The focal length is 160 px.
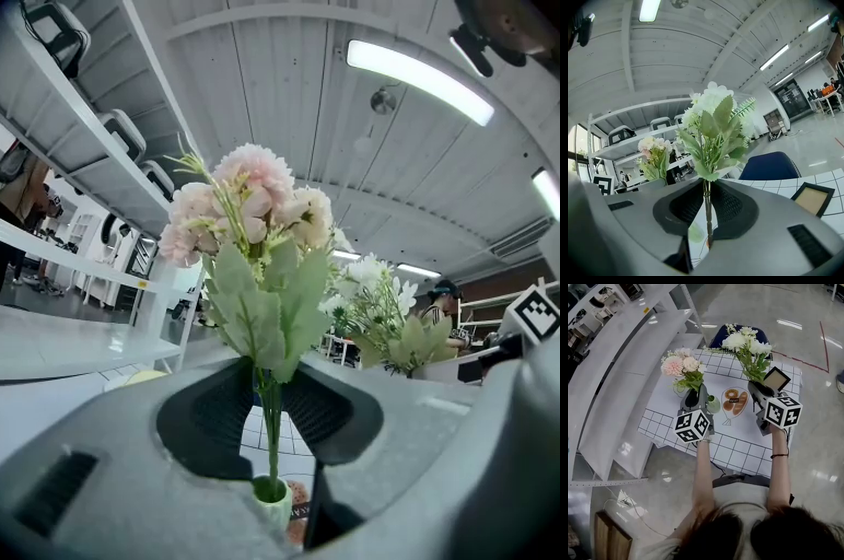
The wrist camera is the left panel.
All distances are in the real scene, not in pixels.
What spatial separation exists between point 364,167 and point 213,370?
2414mm

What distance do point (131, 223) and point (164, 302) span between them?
0.797 metres

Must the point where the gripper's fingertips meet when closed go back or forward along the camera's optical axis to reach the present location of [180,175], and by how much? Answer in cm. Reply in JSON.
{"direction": "forward", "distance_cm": 89.6}

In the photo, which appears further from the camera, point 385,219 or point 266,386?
point 385,219

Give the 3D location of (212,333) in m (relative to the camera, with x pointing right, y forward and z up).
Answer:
(-1.790, 4.109, -1.474)

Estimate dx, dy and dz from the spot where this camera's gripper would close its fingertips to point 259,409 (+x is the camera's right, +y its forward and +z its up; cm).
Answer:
(-4.6, 25.5, -29.0)

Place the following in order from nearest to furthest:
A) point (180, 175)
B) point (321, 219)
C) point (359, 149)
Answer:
point (321, 219) < point (180, 175) < point (359, 149)

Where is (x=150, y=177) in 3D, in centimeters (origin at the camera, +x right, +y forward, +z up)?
(-72.4, 67.4, 58.9)

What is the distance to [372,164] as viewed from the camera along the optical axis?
5.322 ft

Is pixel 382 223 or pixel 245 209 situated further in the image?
pixel 382 223

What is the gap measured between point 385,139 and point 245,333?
7.298ft

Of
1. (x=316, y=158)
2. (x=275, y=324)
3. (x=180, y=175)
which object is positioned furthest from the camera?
(x=316, y=158)

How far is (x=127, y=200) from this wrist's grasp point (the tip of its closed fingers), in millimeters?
1125

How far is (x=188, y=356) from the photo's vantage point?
7.820 feet

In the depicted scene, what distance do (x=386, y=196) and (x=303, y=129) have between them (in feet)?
4.912

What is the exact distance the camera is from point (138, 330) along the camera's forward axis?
1.112 m

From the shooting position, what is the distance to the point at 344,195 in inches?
81.19

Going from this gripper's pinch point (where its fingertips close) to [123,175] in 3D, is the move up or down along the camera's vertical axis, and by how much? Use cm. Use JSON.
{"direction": "up", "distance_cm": 49.7}

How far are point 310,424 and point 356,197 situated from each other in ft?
8.358

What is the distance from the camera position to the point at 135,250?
112.34 inches

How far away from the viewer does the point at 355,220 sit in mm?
2742

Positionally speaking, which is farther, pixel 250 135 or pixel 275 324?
pixel 250 135

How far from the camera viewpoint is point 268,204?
0.106 meters

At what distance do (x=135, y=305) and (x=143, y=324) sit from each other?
0.198 meters

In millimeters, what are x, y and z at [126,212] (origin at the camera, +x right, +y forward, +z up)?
(-1040, 804, 460)

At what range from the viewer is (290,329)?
97 millimetres

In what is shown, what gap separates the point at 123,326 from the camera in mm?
1016
